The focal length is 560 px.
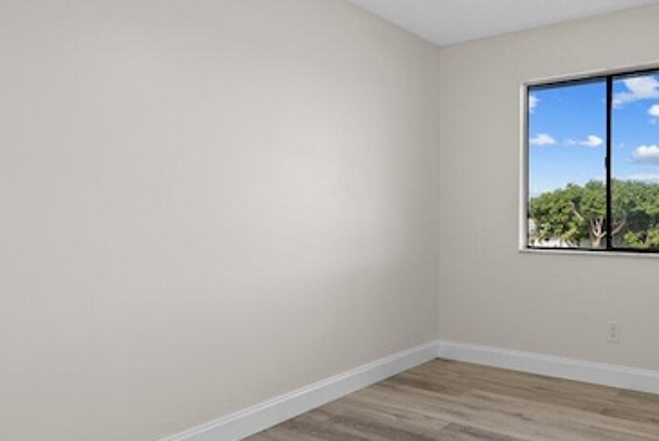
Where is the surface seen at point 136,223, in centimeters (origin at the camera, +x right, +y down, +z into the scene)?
(-84, 1, 267)

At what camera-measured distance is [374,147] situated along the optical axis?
157 inches

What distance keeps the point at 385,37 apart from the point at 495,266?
6.30 feet

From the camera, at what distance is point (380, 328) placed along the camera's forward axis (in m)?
4.04

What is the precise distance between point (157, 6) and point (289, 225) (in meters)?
1.32

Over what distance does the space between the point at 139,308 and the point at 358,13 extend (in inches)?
94.2

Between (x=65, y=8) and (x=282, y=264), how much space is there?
1620 millimetres

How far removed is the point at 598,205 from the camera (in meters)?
3.96

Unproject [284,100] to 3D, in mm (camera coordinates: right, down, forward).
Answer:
(-243, -699, 3336)

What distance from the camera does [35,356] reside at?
2.36 meters

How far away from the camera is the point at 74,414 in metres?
2.47

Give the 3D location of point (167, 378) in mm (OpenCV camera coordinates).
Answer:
(-746, 746, 2782)

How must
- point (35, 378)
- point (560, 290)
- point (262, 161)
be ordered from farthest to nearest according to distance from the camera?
point (560, 290) > point (262, 161) > point (35, 378)

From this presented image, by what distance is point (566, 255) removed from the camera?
3843 mm

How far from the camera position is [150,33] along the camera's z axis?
2.72 metres

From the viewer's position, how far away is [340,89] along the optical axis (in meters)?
3.70

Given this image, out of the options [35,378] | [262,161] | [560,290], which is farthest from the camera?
[560,290]

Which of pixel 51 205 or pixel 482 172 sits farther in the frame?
pixel 482 172

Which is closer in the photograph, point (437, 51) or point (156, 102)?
point (156, 102)

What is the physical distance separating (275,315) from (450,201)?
1.93 meters

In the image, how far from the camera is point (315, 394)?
11.4 feet

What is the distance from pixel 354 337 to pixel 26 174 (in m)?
2.21

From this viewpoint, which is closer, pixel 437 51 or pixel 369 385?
pixel 369 385
